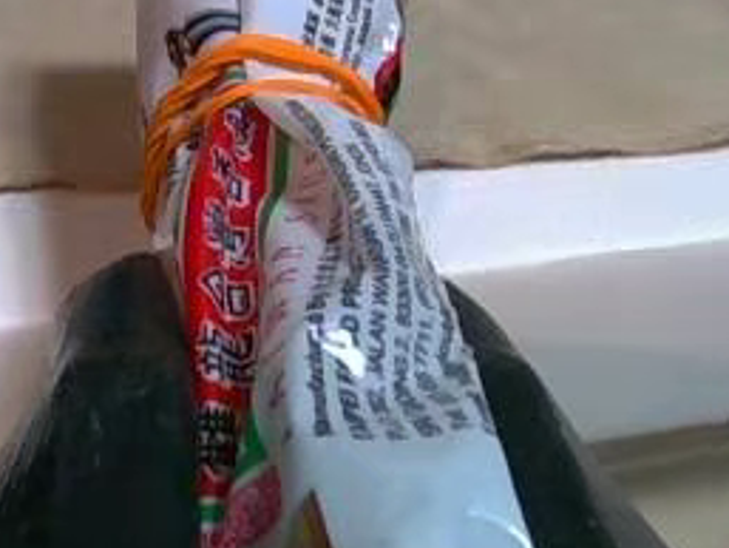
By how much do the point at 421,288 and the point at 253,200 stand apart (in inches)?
0.75

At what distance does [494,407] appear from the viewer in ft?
0.23

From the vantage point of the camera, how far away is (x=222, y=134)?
93 millimetres

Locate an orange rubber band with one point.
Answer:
[259,75]

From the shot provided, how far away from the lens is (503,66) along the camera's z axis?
23.1 centimetres

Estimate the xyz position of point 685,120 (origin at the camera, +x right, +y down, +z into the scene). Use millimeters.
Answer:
(56, -27, 216)

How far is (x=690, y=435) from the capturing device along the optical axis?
20.7cm

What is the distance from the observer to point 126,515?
6.2 cm

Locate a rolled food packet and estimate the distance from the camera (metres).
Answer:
(287, 132), 0.090 metres

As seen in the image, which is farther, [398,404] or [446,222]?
[446,222]

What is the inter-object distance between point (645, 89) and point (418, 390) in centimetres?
17.2

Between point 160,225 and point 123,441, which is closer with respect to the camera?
point 123,441

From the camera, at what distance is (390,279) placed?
74mm

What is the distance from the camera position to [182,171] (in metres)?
0.10

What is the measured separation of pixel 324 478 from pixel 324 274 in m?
0.02

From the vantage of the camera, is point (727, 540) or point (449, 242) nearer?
point (449, 242)

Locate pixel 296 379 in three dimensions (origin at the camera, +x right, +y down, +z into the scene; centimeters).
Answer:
(-0.4, 0.6, 6.8)

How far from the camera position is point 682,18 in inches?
10.59

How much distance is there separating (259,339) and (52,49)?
0.16 metres
